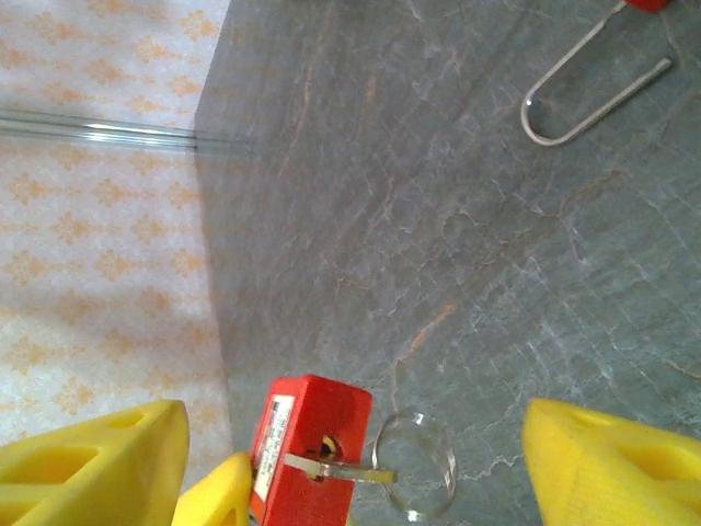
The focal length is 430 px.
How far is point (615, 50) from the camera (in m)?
0.165
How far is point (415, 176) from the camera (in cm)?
27.1
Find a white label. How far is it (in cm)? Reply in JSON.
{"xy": [280, 411], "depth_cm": 12.1}
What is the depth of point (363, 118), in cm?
32.0
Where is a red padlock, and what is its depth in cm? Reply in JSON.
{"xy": [312, 411], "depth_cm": 10.8}
